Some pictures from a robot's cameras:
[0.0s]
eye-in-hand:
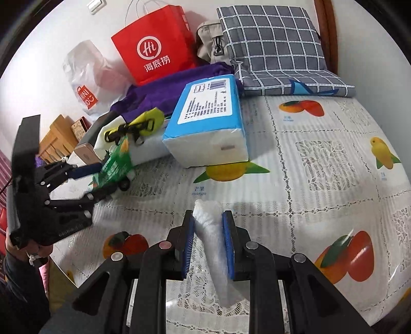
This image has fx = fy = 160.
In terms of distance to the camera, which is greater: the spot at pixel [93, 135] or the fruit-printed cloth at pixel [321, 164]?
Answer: Looks like the spot at pixel [93, 135].
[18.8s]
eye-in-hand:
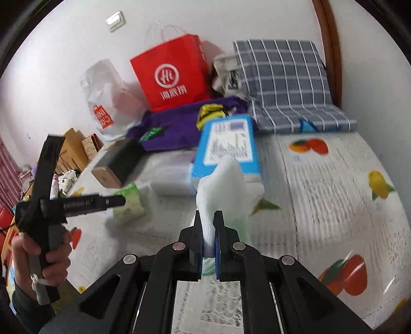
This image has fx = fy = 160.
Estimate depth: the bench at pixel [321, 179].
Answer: Close to 0.203 metres.
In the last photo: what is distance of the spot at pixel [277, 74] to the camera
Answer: Looks like 0.335 metres.
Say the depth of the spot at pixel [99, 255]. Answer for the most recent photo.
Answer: About 0.203 metres from the camera.
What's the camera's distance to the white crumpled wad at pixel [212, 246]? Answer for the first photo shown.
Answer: Estimated at 0.096 metres.
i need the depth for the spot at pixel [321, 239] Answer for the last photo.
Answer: That's 0.143 metres.
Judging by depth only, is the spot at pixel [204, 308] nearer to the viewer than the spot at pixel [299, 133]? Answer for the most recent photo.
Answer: yes
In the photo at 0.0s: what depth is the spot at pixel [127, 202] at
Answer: Roughly 0.204 metres from the viewpoint.
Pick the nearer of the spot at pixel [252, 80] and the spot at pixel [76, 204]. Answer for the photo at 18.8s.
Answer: That would be the spot at pixel [76, 204].
